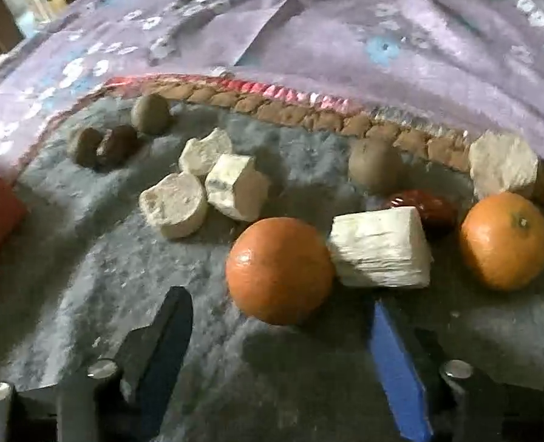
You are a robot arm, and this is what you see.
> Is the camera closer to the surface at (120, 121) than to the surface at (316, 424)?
no
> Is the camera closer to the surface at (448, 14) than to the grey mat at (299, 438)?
no
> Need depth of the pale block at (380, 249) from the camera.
approx. 11.1 cm
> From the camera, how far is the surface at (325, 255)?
approx. 11.6 cm
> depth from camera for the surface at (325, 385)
approx. 11.3 cm
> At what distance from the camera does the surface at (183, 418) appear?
approx. 11.5 cm
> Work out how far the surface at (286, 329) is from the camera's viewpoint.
approx. 12.6 cm
